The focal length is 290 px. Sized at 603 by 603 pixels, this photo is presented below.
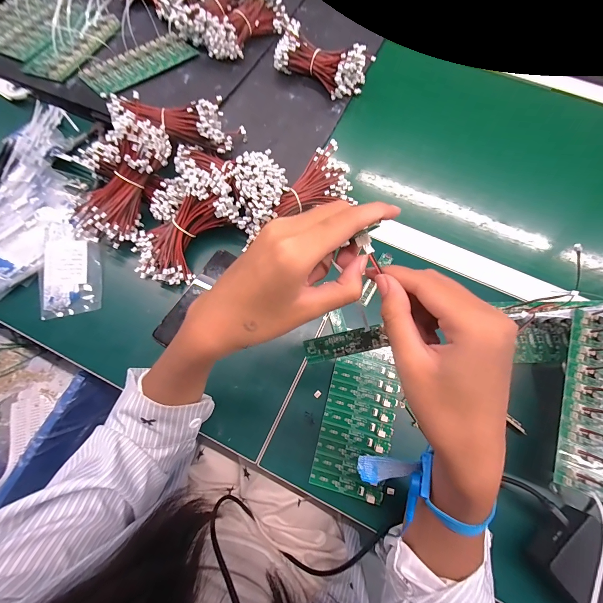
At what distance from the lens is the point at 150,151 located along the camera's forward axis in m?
0.389

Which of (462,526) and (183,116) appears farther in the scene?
(183,116)

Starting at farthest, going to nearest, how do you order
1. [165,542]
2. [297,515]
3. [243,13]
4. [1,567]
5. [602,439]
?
1. [243,13]
2. [297,515]
3. [602,439]
4. [165,542]
5. [1,567]

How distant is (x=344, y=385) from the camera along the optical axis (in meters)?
0.370

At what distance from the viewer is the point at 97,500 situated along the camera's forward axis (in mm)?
223

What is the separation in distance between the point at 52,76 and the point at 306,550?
2.767 ft

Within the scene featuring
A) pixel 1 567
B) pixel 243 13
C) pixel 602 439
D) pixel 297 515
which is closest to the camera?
pixel 1 567

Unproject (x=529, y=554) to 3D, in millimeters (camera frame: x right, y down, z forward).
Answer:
(248, 275, 313)

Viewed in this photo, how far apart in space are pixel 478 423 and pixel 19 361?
906mm

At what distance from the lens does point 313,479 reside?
339mm

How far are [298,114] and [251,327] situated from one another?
480 millimetres

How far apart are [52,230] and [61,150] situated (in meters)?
0.146

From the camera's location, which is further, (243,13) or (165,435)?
(243,13)

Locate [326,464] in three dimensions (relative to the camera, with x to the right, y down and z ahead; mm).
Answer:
(29, 195, 343)

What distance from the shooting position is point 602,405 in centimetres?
30.9

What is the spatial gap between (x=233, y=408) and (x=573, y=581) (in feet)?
1.217

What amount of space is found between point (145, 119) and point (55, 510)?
17.29 inches

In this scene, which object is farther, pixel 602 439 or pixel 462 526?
pixel 602 439

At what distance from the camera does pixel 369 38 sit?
570mm

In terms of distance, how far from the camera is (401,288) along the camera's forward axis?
17.0 cm

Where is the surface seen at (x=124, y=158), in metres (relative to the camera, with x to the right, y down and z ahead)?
(-0.226, -0.183, 0.368)

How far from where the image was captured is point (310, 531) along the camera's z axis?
0.409 metres

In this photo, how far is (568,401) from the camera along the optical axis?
0.313m
